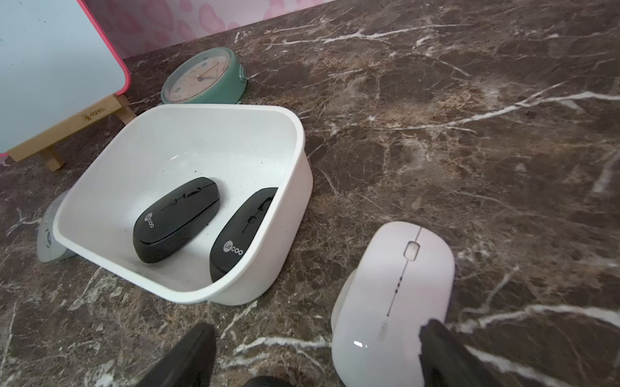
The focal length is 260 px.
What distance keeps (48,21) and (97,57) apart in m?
0.068

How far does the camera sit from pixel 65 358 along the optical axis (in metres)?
0.254

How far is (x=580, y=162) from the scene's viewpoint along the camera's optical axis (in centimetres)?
19.6

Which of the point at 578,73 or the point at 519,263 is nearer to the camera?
the point at 519,263

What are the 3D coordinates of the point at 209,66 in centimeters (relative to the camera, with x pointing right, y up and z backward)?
(-15.5, 18.3, -40.5)

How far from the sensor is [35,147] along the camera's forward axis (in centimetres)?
41.9

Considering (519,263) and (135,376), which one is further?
(135,376)

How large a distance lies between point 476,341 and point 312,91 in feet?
0.967

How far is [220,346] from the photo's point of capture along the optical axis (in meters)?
0.213

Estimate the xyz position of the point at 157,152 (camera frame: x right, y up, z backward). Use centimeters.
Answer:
(-19.4, 4.9, -33.7)

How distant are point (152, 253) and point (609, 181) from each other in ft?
1.227

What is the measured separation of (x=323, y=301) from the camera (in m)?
0.205

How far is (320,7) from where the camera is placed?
1.532 ft

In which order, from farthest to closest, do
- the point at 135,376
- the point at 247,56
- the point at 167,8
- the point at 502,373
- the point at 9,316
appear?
the point at 167,8 > the point at 247,56 > the point at 9,316 > the point at 135,376 > the point at 502,373

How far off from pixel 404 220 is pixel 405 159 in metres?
0.060

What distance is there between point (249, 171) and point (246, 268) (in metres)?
0.154

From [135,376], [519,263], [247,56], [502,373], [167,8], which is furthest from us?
[167,8]

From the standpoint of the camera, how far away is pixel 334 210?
0.795ft

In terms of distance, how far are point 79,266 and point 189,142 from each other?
0.605 ft

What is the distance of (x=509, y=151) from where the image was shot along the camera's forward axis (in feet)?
0.715

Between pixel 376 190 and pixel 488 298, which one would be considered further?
pixel 376 190

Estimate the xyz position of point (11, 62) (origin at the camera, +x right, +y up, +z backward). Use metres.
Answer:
(-0.441, 0.180, -0.390)

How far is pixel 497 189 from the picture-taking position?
0.674ft
